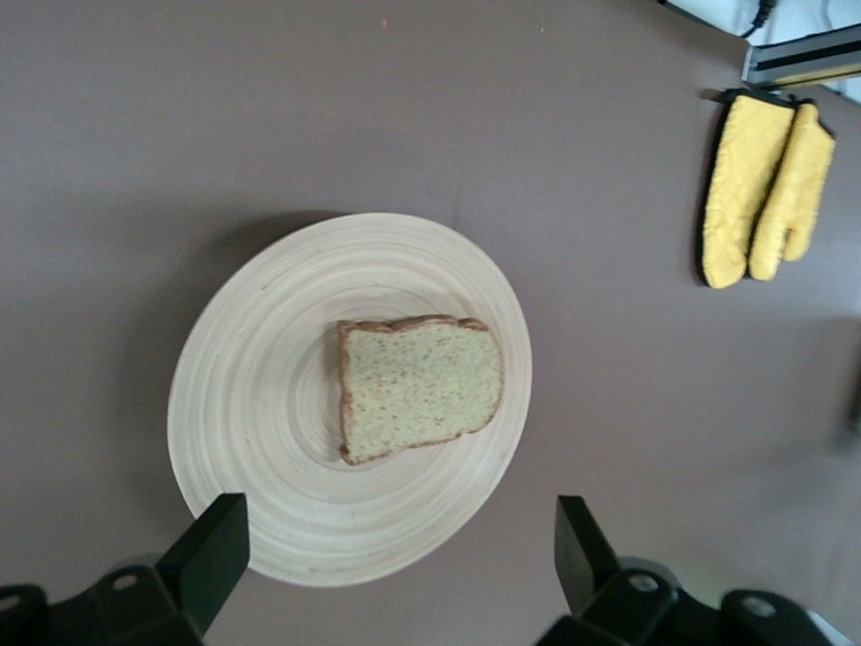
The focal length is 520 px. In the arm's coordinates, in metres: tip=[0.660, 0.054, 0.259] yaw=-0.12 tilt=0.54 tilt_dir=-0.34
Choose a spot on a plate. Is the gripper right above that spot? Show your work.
Plate: pixel (256, 390)
Where the gripper would land: (246, 360)
Gap right in the image ≈ 0.006 m
Gap up in the image ≈ -0.025 m
Image right, in the arm's axes = (cos(yaw), sin(yaw)) = (cos(-0.12), sin(-0.12)) = (0.993, -0.120)
Image up, in the arm's axes = (-sin(yaw), cos(yaw)) = (0.120, 0.993)
Move = gap right × image right + gap up × image up = 0.006 × (0.993, -0.120) + (-0.025) × (0.120, 0.993) = (0.003, -0.026) m
New position = tip + move = (0.660, 0.054) + (0.003, -0.026) = (0.663, 0.028) m
Distance to move = √(0.003² + (-0.026)²) = 0.026 m
Lined up (within 0.02 m)? 0.026 ≥ 0.02, so no
